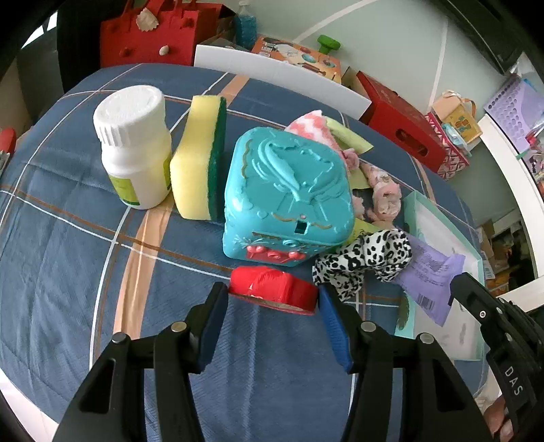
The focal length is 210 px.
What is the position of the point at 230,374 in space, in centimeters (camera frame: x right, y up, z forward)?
(-3.2, -10.8, 13.2)

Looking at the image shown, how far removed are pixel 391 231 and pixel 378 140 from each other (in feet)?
1.03

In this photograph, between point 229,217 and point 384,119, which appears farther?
point 384,119

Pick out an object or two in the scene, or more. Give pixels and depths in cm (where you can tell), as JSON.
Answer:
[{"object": "white bottle", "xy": [134, 142], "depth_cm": 10.0}, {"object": "red tape roll", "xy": [271, 288], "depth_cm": 10.6}, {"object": "teal plastic box", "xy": [289, 189], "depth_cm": 11.2}, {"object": "blue plaid cloth", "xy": [67, 245]}, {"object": "yellow-green sponge", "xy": [200, 163], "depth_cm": 11.6}]

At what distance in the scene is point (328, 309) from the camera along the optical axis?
98 millimetres

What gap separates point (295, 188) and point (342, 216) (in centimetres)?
3.3

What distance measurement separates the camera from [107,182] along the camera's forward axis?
16.1 centimetres

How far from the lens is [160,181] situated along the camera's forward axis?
0.488 ft

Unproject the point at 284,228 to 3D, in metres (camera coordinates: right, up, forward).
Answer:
(0.007, 0.003, 0.108)

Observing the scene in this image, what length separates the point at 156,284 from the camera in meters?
0.14

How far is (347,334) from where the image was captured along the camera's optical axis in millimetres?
74

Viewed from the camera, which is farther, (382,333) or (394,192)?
(394,192)

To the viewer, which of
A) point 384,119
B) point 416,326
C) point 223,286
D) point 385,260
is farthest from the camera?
point 384,119

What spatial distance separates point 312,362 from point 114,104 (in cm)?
24.7

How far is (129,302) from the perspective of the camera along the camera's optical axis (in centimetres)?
13.1

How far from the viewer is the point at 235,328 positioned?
150 millimetres

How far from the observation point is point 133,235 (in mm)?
154

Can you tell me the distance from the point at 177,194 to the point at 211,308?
7.9 centimetres
